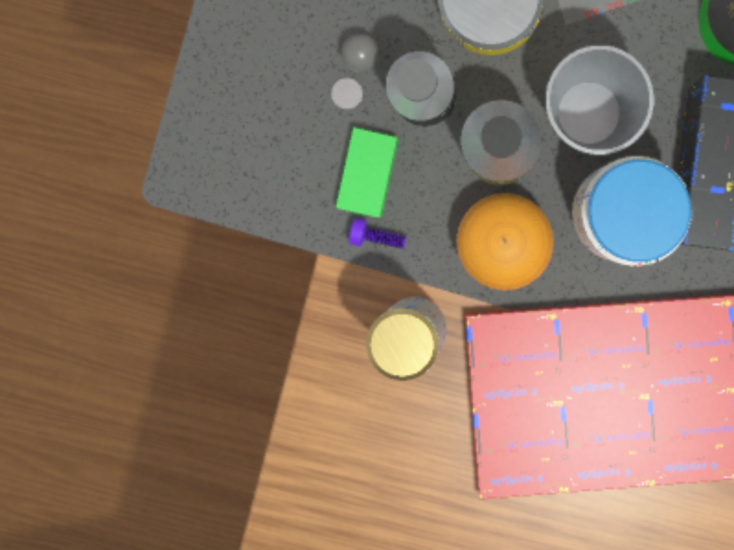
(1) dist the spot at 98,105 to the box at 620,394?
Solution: About 1273 millimeters.
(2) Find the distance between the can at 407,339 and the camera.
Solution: About 798 millimeters.
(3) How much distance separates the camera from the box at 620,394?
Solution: About 891 millimeters.
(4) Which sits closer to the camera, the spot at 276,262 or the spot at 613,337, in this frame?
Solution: The spot at 613,337.
